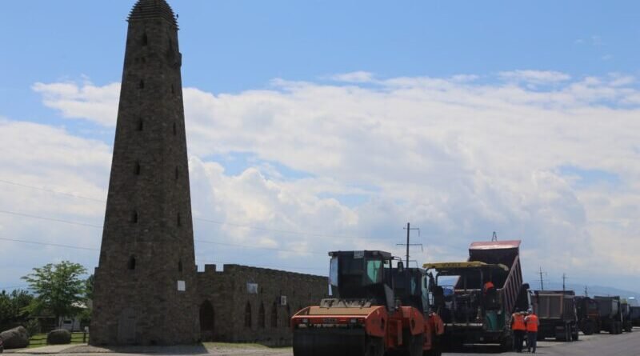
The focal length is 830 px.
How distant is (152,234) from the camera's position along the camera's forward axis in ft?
132

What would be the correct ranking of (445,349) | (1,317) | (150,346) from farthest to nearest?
1. (1,317)
2. (150,346)
3. (445,349)

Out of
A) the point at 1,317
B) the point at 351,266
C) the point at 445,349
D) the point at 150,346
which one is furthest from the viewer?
the point at 1,317

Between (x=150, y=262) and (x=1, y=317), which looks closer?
(x=150, y=262)

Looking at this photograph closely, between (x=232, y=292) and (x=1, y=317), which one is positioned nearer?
(x=232, y=292)

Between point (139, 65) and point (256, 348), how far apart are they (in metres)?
15.5

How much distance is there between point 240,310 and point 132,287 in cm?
780

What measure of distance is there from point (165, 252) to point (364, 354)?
23178mm

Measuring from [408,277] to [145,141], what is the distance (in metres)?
20.7

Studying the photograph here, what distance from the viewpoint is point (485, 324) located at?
30.8 m

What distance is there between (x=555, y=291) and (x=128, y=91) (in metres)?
24.2

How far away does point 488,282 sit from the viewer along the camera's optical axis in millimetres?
32406

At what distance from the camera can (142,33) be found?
42.1 m

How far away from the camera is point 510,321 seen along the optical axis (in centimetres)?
3281

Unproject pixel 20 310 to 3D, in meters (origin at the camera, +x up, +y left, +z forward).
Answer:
(-9.95, 22.44, 62.03)

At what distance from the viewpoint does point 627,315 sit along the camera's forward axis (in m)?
68.0

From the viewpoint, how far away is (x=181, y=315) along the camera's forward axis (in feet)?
136

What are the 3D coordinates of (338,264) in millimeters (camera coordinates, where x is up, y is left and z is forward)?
(-2303, -480, 22078)

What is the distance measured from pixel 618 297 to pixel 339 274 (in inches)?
1839

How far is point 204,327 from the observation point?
46.3m

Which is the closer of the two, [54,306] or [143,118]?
[143,118]

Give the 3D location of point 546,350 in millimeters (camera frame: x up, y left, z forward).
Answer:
(-6898, -9096, 33219)

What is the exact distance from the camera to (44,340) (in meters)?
47.2
